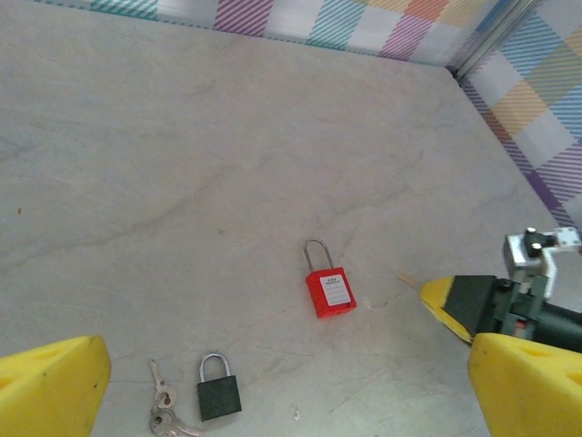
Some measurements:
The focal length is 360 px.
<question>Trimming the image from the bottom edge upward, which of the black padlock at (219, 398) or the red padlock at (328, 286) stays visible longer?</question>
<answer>The red padlock</answer>
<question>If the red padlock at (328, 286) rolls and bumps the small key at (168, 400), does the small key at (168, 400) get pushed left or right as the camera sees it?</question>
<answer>Left</answer>
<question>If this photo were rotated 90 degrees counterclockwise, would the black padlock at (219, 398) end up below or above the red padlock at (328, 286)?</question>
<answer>Below</answer>
